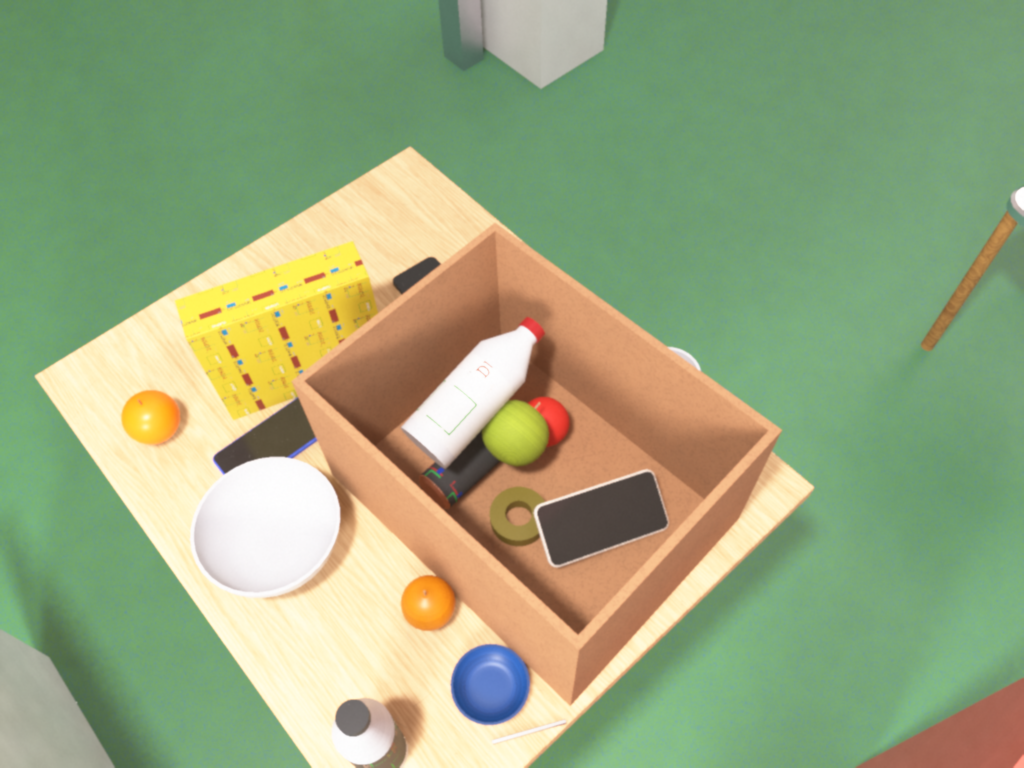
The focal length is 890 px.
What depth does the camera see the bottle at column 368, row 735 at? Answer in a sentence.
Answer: From where the picture was taken, the bottle at column 368, row 735 is about 0.80 meters away.
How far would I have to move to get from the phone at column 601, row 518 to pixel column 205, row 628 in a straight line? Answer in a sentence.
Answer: The direct distance between the phone at column 601, row 518 and pixel column 205, row 628 works out to 1.00 meters.
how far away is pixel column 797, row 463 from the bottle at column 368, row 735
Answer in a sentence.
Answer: Pixel column 797, row 463 lies at a distance from the bottle at column 368, row 735 of about 1.28 meters.
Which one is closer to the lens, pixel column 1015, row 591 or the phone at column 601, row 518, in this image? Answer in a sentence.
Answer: For pixel column 1015, row 591 versus the phone at column 601, row 518, closer to the camera is the phone at column 601, row 518.
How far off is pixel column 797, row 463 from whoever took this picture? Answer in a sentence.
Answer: Pixel column 797, row 463 sits 1.84 meters from the camera.
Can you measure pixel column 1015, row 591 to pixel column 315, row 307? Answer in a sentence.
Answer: The actual distance between pixel column 1015, row 591 and pixel column 315, row 307 is close to 1.44 meters.
